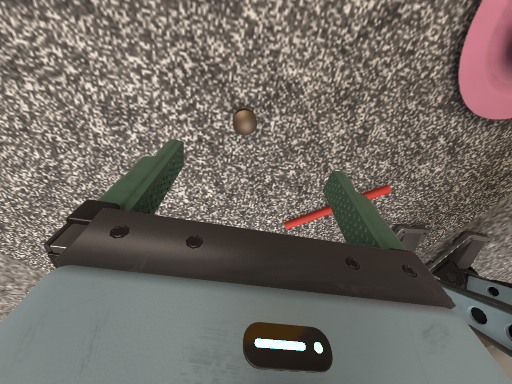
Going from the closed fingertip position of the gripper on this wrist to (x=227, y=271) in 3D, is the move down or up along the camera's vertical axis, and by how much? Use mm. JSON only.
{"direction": "down", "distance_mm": 40}

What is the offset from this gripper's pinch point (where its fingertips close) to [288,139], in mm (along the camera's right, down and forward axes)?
(62, -85, 243)

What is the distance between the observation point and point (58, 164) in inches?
15.33

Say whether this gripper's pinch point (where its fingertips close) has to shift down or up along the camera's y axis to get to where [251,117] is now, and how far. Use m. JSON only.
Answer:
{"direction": "up", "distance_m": 0.110}

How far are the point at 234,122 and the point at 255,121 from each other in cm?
3.7

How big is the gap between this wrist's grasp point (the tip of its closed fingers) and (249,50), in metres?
0.26

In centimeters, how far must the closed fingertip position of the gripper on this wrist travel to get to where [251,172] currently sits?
28.0

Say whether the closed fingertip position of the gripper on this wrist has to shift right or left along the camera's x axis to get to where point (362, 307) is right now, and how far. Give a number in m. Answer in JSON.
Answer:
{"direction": "right", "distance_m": 0.026}

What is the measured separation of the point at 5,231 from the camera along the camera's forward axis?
1.550 ft

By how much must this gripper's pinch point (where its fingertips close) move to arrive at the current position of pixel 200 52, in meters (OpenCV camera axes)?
(-0.087, -0.195, 0.154)

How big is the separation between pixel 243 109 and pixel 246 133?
40mm

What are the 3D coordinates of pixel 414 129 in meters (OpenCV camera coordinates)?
(0.318, -0.125, 0.401)

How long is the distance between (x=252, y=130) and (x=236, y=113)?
4.0cm

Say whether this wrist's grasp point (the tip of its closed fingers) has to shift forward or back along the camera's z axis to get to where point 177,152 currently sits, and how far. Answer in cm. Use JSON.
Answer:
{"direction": "back", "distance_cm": 2.3}

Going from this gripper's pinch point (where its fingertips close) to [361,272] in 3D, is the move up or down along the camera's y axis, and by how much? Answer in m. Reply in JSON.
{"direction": "down", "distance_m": 0.044}

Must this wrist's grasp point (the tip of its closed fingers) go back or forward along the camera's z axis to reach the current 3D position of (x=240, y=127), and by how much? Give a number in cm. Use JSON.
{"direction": "forward", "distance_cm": 19.9}

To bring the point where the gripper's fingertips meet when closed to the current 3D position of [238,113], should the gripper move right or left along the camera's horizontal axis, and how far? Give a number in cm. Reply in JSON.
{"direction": "left", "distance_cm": 3.2}

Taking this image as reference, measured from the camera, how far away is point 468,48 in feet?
1.03

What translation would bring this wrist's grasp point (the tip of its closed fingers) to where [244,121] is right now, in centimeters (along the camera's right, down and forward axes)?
(-2.2, -10.3, 19.4)

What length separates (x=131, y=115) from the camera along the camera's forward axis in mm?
349
